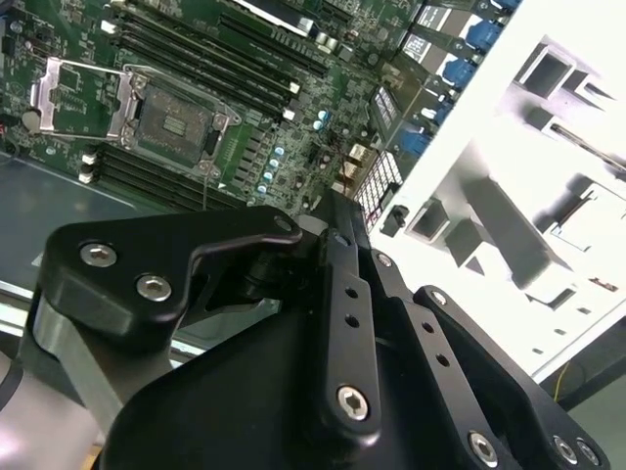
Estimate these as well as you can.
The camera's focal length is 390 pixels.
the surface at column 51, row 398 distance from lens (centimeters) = 40
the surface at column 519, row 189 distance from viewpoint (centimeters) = 37
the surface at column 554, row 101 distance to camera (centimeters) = 33
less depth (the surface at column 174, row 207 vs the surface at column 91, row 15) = surface at column 91, row 15
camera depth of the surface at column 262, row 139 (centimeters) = 34
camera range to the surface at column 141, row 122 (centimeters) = 34
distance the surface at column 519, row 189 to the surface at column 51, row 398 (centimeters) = 52
